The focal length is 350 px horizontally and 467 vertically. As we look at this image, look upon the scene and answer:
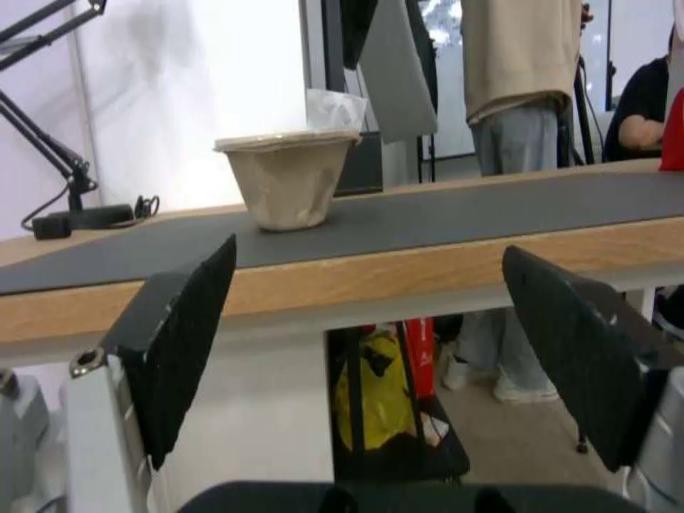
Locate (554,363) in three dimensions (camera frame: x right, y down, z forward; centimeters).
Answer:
(6.1, 2.3, 9.9)

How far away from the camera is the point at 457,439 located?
119.7 cm

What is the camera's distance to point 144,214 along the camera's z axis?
2.445 feet

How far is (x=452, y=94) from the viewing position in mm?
2842

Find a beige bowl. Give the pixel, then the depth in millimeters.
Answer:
(288, 179), 310 millimeters

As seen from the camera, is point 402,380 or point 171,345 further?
point 402,380

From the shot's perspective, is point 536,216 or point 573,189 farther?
point 573,189

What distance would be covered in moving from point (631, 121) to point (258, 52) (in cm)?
180.0

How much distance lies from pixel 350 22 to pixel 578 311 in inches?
46.66

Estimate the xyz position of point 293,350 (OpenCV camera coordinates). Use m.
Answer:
(-0.132, 0.195, 0.975)

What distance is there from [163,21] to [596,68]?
3327 millimetres

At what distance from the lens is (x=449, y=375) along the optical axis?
1.61 meters

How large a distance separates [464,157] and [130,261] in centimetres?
295.9

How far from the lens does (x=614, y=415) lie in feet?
0.26

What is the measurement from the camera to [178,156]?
2.886 feet

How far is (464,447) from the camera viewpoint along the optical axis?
4.240 feet

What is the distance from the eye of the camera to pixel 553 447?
1.25 meters

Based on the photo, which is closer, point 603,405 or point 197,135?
point 603,405
